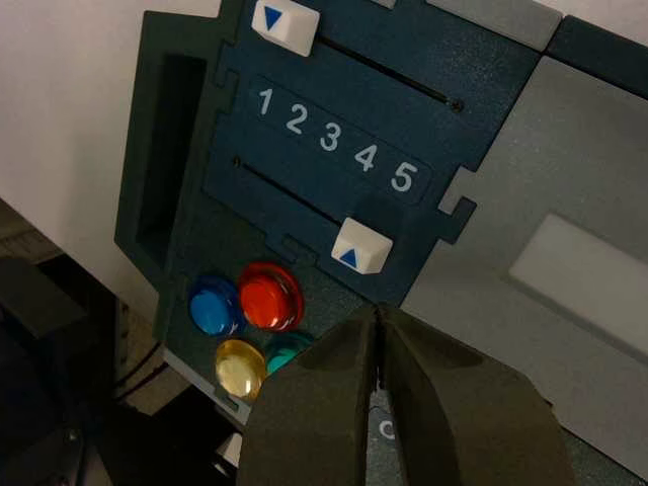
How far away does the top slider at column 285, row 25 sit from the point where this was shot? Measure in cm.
I'd say 13.3 centimeters.
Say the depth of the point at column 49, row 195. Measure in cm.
About 41.0 centimeters from the camera.
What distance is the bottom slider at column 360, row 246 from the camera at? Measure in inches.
It's about 5.7 inches away.
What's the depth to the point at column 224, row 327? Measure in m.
It's roughly 0.203 meters from the lens.
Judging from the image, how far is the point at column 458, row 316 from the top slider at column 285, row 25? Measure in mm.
Around 112 millimeters.
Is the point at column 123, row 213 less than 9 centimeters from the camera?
nope
